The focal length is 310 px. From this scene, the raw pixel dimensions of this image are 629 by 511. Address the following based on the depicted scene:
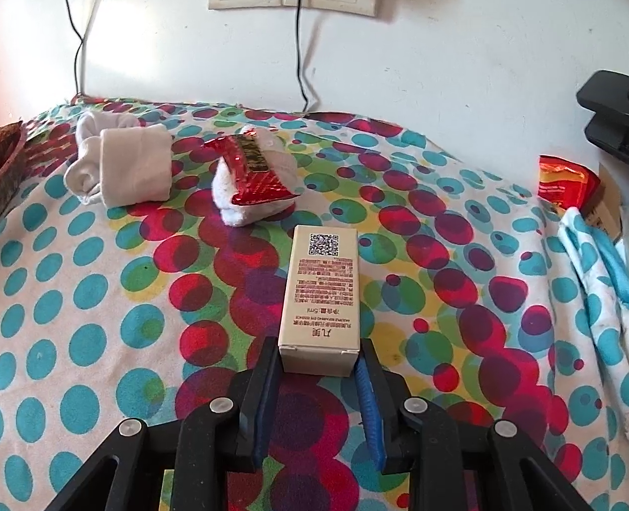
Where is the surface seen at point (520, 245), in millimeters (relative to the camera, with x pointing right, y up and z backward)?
(150, 9, -186)

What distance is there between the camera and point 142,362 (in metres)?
0.12

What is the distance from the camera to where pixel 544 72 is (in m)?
0.18

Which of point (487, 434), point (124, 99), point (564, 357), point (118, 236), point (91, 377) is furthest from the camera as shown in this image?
point (124, 99)

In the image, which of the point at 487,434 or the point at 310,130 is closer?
the point at 487,434

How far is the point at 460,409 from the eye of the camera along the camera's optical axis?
0.11 metres

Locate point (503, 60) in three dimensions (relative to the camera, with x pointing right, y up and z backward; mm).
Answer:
(164, 173, -188)

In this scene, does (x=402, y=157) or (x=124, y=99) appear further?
(x=124, y=99)

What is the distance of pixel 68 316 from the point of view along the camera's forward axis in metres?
0.13

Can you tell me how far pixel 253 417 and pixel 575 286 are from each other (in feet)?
0.75

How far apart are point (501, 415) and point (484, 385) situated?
0.02 m

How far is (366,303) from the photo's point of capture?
150 millimetres

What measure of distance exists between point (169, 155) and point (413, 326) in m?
0.18

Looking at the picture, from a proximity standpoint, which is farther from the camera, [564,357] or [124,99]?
[124,99]

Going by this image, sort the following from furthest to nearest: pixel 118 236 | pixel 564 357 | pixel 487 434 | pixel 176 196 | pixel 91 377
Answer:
pixel 176 196 > pixel 118 236 > pixel 564 357 > pixel 91 377 > pixel 487 434

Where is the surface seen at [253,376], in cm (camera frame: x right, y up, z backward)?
(-1.9, -3.8, -8.9)

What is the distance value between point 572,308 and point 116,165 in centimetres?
31.3

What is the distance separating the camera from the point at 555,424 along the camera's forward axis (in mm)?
104

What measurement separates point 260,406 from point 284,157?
0.14 meters

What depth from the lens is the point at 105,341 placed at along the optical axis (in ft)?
0.40

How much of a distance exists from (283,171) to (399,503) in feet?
0.58

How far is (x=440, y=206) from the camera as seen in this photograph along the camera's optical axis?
210 mm

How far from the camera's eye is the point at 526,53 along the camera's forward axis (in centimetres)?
17.3
